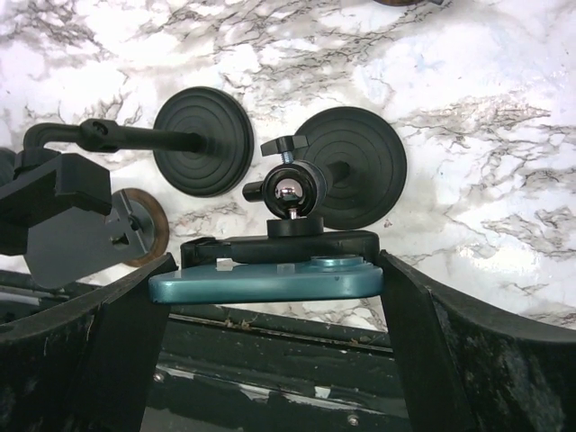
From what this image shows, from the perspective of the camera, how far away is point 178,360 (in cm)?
11.5

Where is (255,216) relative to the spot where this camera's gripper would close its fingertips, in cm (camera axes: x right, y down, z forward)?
(-3.0, -2.1, 21.9)

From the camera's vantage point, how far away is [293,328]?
377mm

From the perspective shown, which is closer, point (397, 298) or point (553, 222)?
point (397, 298)

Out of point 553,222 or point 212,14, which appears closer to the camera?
point 553,222

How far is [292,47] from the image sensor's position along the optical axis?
1.080ft

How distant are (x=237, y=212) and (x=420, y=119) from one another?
199 millimetres

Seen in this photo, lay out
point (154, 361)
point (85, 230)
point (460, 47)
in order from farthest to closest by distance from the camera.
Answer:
1. point (85, 230)
2. point (460, 47)
3. point (154, 361)

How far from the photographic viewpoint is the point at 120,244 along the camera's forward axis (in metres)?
0.359

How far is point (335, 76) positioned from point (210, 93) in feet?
0.401

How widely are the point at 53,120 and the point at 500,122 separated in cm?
48.4

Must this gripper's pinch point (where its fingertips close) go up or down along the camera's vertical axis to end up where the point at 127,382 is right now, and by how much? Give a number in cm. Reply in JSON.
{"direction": "down", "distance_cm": 1.8}

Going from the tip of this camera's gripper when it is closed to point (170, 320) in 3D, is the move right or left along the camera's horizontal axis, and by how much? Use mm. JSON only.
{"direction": "left", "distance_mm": 31}

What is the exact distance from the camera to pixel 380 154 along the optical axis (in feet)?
1.012

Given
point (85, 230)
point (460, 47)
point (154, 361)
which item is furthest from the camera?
point (85, 230)

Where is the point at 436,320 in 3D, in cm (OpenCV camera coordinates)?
(3.3, 2.3, 8.0)

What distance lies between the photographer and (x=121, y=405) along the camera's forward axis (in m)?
0.077

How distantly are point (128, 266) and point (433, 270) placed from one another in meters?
0.340

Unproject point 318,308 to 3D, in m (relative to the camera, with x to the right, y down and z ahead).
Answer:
(0.029, 0.093, 0.363)

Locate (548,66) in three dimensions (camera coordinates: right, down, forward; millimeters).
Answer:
(202, -119, 274)

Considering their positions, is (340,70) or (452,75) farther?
(340,70)

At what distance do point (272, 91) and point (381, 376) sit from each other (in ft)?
0.979

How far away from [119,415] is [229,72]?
33.4 cm

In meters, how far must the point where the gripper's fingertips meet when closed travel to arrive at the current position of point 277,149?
0.056

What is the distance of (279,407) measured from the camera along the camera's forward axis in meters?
0.392

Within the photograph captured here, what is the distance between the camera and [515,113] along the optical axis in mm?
286

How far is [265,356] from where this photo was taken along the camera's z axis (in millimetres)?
392
